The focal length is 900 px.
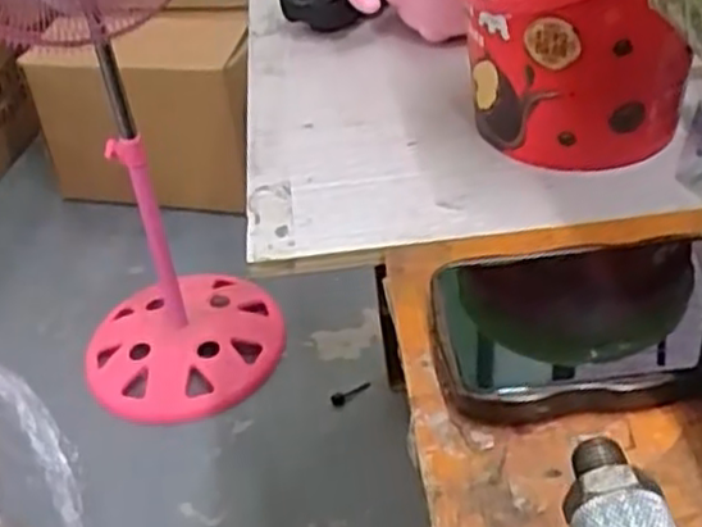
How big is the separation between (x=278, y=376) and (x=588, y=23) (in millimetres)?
1018

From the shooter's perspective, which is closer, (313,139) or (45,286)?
(313,139)

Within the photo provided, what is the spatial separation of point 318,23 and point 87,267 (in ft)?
3.79

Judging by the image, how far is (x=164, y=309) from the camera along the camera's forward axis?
143.0cm

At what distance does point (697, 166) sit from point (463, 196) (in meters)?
0.11

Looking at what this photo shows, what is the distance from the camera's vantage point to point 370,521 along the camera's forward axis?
112.4cm

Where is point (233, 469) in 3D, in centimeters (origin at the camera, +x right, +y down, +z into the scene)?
(-15.8, 27.5, 123.7)

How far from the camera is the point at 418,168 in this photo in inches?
18.34

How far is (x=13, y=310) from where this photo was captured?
1634mm

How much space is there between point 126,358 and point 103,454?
154 millimetres

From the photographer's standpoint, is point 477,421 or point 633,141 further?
point 633,141

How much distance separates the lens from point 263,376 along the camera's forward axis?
134.9 cm

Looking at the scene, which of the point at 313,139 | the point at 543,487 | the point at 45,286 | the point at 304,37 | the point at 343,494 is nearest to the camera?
the point at 543,487

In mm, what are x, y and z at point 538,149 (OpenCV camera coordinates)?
(94, -58, 453)

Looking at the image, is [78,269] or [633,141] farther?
[78,269]

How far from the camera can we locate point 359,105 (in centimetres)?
52.4

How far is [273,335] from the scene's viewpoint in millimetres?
1385

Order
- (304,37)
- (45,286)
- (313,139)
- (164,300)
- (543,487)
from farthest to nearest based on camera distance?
1. (45,286)
2. (164,300)
3. (304,37)
4. (313,139)
5. (543,487)

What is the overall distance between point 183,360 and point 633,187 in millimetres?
1012

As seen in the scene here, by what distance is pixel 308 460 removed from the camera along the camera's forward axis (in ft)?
3.98

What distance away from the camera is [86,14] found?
993 mm

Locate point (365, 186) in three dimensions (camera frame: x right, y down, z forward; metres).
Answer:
(0.008, -0.040, 0.461)

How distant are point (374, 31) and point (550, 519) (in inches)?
15.44
